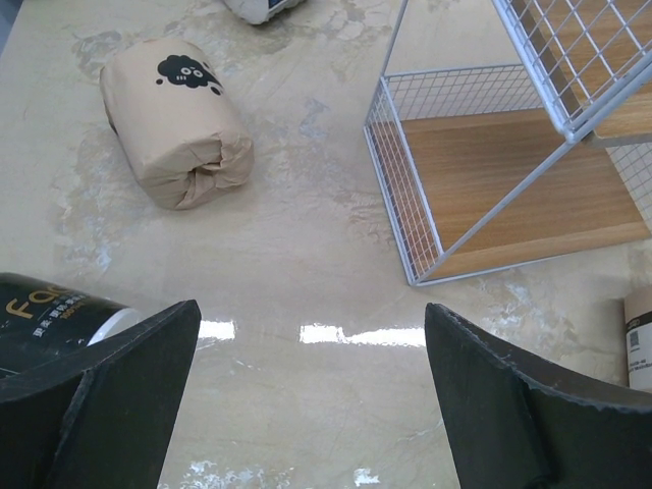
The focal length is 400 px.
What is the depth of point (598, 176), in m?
0.47
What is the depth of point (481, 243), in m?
0.41
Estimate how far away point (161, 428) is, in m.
0.11
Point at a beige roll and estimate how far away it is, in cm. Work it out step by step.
Pixel: (186, 142)
Opposite edges: (124, 147), (226, 96)
Apparent size = sqrt((226 - 124)^2 + (147 - 96)^2) = 114 px
Actual size: about 9.6 cm
Depth = focal length * actual size / apparent size = 400 * 9.6 / 114 = 33.7 cm
